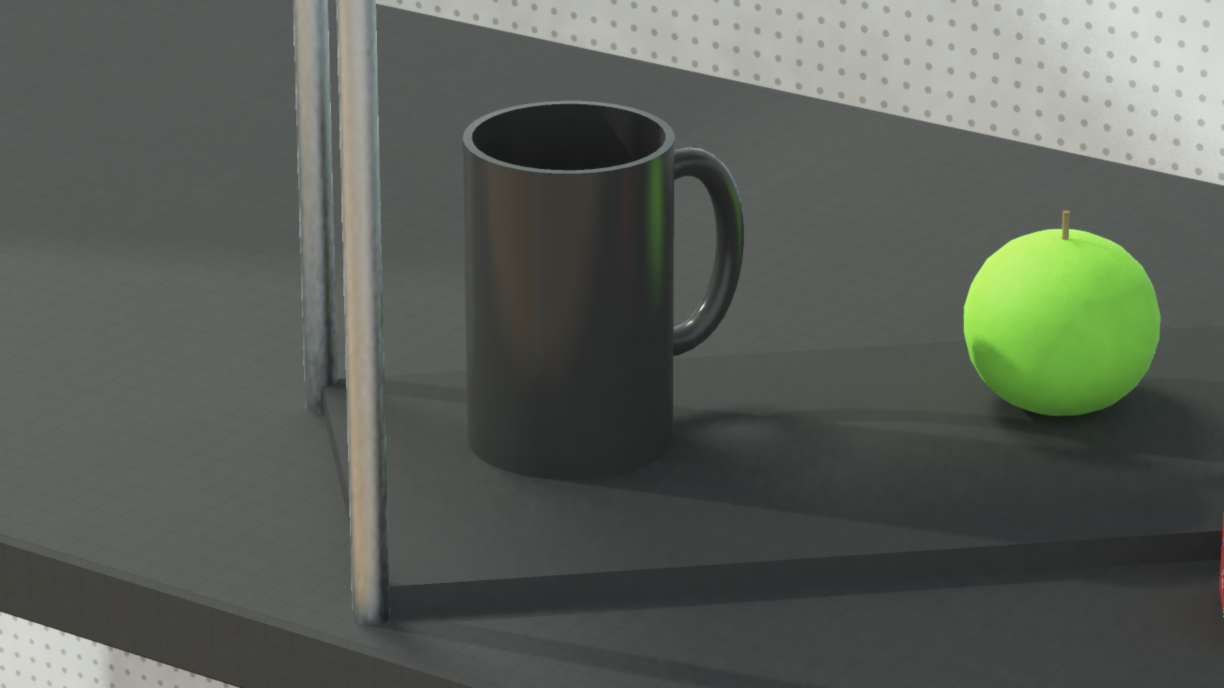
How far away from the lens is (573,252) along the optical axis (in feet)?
4.89

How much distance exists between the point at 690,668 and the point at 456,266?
1.167 feet

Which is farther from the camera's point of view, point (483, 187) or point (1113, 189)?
point (1113, 189)

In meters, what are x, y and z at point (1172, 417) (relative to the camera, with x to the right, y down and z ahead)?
(0.198, 0.026, 1.573)

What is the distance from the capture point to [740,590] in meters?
1.47

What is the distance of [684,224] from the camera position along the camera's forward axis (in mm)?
1777

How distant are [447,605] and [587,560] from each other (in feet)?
0.16

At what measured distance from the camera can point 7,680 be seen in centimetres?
260.4

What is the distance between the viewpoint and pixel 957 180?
5.978 feet

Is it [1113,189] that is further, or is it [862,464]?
[1113,189]

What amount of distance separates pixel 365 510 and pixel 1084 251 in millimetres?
285

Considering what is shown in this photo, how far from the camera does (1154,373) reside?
1.61 metres

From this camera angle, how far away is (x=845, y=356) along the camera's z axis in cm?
162.4

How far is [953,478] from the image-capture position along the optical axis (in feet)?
5.00

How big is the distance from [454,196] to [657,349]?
0.30 m

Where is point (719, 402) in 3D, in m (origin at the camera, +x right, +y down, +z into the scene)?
(0.038, 0.021, 1.585)

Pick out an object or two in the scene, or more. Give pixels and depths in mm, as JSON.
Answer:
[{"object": "mug", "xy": [580, 285], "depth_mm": 1497}]

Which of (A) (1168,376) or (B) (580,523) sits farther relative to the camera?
(A) (1168,376)
